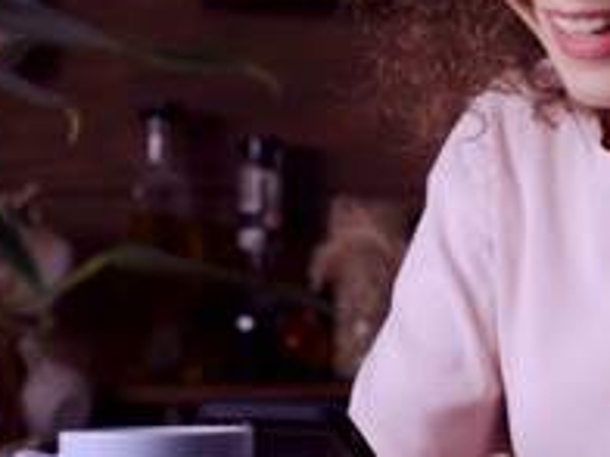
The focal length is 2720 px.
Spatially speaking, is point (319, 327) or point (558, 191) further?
point (319, 327)

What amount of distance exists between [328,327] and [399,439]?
134cm

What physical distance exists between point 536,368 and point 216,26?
151cm

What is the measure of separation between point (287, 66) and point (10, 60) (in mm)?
334

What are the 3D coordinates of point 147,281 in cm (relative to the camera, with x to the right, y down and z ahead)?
(-19, 6, 330)

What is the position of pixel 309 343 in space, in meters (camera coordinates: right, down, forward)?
(0.01, 0.14, 3.22)

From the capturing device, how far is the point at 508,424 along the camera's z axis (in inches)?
79.8

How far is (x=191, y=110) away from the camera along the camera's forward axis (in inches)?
131

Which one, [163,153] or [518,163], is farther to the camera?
[163,153]

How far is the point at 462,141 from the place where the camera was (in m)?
1.99

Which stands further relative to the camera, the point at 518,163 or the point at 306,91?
the point at 306,91

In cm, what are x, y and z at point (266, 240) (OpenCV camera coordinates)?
(-5, 1, 321)

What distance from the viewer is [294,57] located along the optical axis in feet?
10.9

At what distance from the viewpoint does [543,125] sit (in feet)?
6.42

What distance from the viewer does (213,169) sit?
3.31 m

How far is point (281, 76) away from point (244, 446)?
6.83 ft

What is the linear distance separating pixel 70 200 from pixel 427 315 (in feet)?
4.65

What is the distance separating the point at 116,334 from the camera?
129 inches

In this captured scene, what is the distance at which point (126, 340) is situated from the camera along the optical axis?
329 centimetres

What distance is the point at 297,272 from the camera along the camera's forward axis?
10.9 ft

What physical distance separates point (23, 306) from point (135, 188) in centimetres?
20
